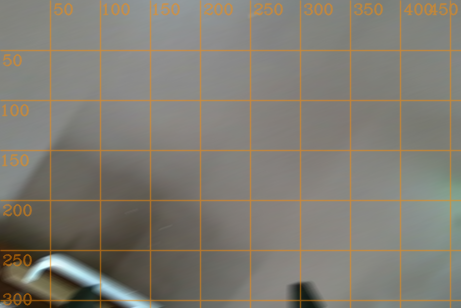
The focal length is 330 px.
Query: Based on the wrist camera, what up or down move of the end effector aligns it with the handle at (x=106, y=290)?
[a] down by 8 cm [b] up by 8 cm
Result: a
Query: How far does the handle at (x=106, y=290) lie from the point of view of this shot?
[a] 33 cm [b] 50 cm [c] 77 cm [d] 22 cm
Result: a
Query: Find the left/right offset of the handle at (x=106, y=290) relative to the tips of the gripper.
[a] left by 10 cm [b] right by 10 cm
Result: a
